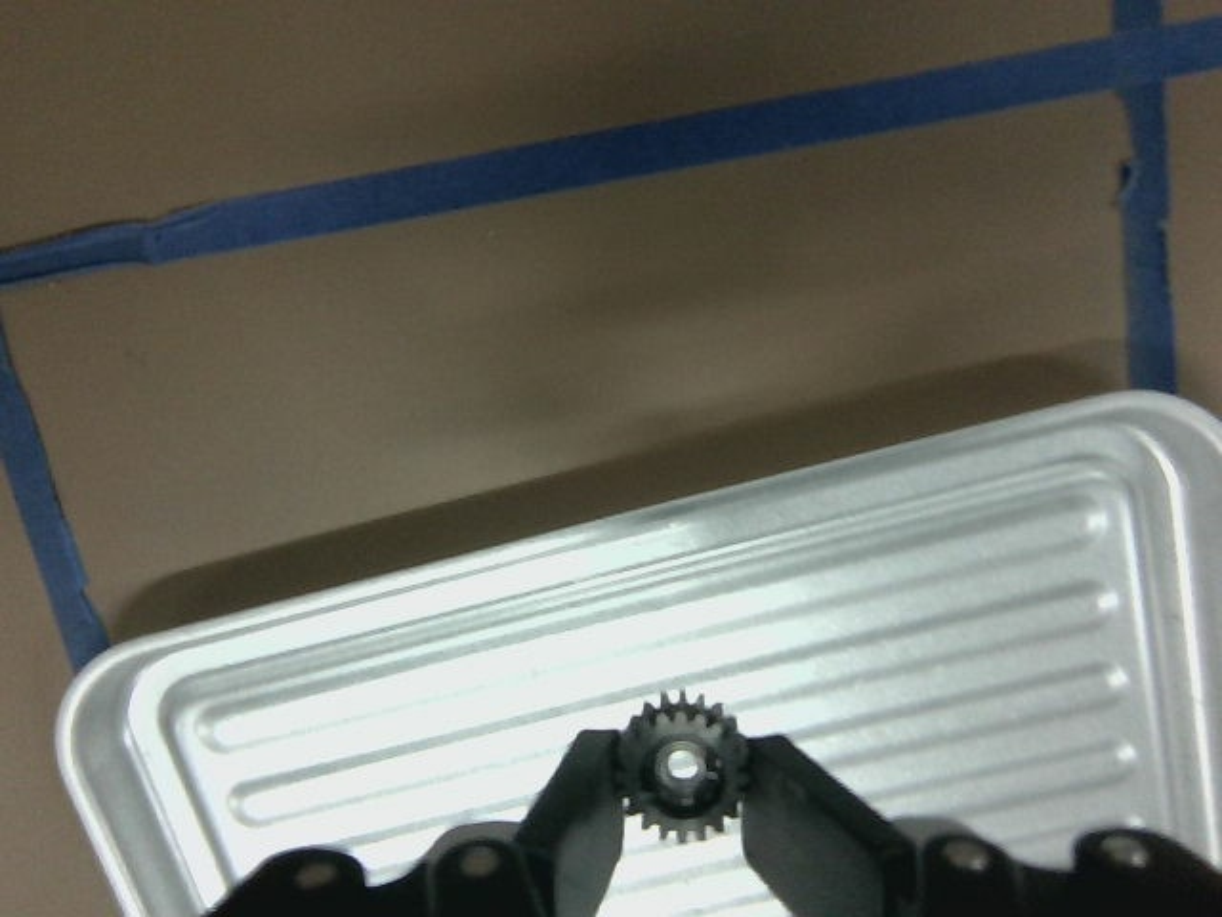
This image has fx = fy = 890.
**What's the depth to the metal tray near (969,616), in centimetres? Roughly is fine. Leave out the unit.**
20

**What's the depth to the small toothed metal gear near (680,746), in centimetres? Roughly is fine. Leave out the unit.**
14

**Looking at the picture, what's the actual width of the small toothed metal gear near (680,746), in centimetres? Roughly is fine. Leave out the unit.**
2

